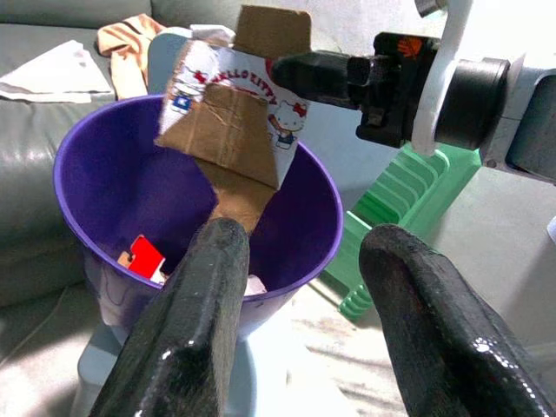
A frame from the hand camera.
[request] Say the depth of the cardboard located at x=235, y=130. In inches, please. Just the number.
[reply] 11
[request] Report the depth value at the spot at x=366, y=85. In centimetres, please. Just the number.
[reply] 18
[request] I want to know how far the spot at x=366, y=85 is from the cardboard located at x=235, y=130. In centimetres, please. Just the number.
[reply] 12
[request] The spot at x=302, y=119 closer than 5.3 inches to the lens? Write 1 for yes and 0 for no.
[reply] 0
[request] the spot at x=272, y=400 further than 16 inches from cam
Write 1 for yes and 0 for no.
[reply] 1
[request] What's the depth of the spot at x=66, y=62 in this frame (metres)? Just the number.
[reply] 0.67
